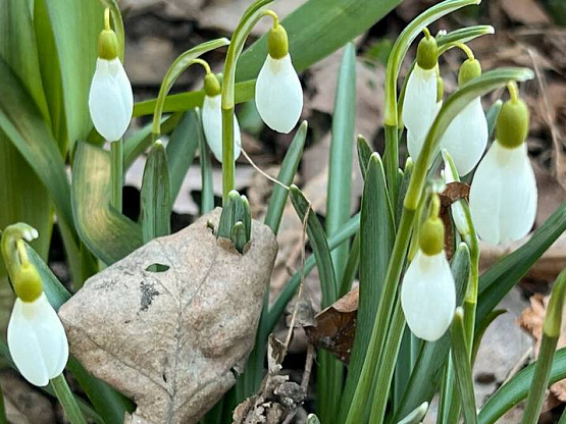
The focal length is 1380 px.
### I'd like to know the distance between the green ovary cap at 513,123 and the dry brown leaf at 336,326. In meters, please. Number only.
0.111

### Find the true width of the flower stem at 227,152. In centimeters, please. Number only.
0.3

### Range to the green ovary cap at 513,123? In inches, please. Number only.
10.0

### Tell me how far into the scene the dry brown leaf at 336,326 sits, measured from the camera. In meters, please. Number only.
0.351

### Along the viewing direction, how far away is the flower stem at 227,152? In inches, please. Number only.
12.6

